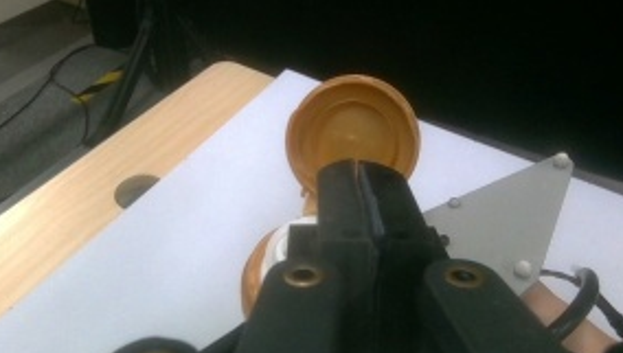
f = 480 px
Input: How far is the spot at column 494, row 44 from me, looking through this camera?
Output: 35.0 in
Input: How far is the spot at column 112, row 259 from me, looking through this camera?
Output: 15.5 in
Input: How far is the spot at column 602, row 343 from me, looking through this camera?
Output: 8.5 in
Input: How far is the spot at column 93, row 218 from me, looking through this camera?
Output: 17.6 in
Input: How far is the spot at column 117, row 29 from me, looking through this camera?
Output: 64.1 in
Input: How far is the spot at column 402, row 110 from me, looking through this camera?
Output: 5.3 in
